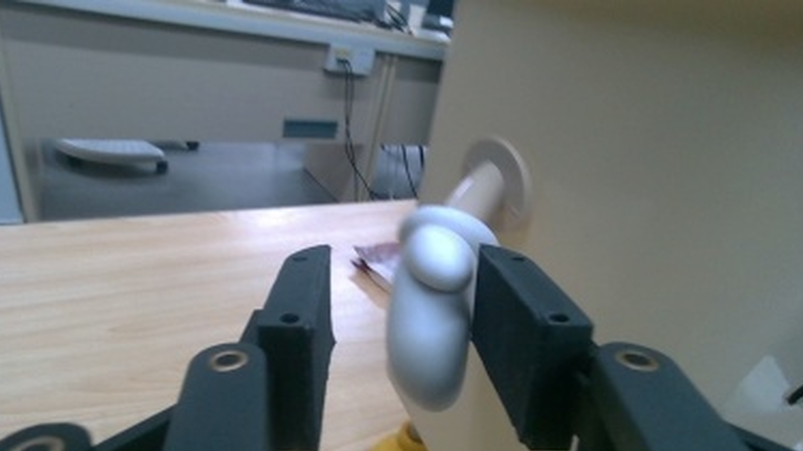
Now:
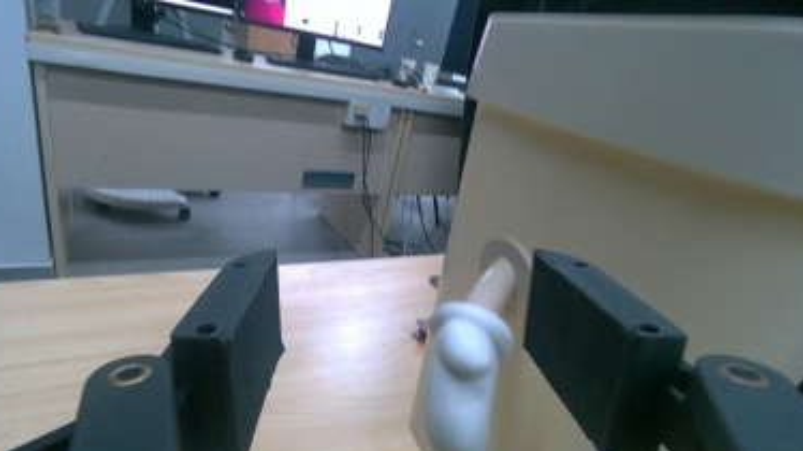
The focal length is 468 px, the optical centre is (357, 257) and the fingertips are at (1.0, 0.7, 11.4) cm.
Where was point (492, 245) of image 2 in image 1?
[477, 148]
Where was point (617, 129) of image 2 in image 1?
out of view
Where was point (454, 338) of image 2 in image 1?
[425, 246]
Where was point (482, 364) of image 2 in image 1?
[458, 275]
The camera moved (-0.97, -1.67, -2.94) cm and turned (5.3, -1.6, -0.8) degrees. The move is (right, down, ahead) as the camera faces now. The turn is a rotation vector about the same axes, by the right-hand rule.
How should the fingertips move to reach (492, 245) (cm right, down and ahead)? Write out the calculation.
Match in image 1: (477, 148)
Lens distortion: small
Corrected for the turn = (477, 148) rotated by (-5.3, 1.6, 0.8) degrees = (490, 194)
Parallax in y = 194 − 245 = -51 px
Pixels from centre = 194 − 257 = -63 px
Depth = (focal length × move down − pixels from centre × move ahead) / parallax = (468 × (-1.67) − (-63) × (-2.94)) / (-51) = (-781.56 − 185.22) / (-51) = -966.78 / (-51) = 19.0 cm
Right of the camera = (x − centre x) × depth / focal length = (492 − 357) × 19.0 / 468 = 5.5 cm
Down from the camera = (y − centre y) × depth / focal length = (245 − 257) × 19.0 / 468 = -0.5 cm
Offset = (right, down, depth) − fingertips = (5.5, -0.5, 19.0) − (1.0, 0.7, 11.4) = (4.5, -1.2, 7.6) cm
Would closing now pinch that exact spot? no
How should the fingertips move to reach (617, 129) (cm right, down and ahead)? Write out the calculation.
Match in image 1: out of view, so can't triangulate
Depth by eye ≈ 14.1 cm
Right of the camera = (x − centre x) × depth / focal length = (617 − 357) × 14.1 / 468 = 7.8 cm
Down from the camera = (y − centre y) × depth / focal length = (129 − 257) × 14.1 / 468 = -3.9 cm
Offset = (right, down, depth) − fingertips = (7.8, -3.9, 14.1) − (1.0, 0.7, 11.4) = (6.8, -4.6, 2.7) cm
Would closing now pinch that exact spot? no
